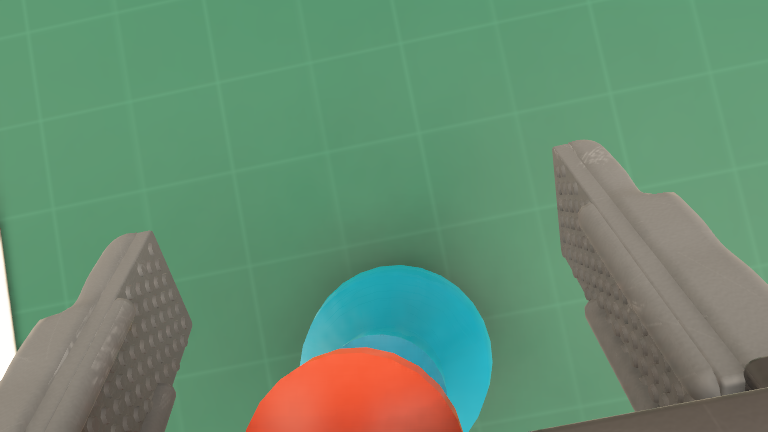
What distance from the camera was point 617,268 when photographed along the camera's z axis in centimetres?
10.4

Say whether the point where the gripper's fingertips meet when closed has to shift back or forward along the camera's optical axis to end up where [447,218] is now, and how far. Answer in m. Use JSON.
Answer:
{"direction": "forward", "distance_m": 0.178}

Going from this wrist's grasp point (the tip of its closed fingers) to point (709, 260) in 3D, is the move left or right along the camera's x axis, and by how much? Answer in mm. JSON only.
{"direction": "right", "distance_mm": 54}

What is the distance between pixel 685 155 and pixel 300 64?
200 millimetres

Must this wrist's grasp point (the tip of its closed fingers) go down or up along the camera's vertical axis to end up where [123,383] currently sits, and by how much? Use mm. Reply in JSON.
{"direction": "down", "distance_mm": 25}

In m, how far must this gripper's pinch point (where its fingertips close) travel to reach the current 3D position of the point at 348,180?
0.185

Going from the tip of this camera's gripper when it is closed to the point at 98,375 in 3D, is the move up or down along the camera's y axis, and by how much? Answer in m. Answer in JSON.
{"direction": "down", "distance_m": 0.021}

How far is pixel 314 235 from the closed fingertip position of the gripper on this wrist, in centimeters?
18.5

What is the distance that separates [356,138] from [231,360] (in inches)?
5.11

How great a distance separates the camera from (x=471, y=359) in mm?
199

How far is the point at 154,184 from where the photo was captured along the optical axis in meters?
0.344

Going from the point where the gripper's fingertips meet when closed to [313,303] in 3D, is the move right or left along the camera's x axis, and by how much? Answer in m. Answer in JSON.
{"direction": "left", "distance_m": 0.031}

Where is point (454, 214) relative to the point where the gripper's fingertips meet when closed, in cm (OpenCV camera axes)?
(4.1, -0.6, 17.8)

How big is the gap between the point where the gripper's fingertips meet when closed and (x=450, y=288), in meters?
0.078

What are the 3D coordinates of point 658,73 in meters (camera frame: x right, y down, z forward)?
(0.138, -0.072, 0.330)

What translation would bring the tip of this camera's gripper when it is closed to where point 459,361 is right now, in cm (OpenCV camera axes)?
(2.8, 3.8, 4.1)

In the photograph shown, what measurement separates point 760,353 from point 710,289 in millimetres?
13

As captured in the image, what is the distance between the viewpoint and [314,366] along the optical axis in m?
0.103

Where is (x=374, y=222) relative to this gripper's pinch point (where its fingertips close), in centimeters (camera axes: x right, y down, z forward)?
(0.0, -0.2, 18.0)

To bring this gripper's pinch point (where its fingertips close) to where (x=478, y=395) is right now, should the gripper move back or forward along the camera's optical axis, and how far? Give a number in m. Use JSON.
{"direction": "forward", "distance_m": 0.049}
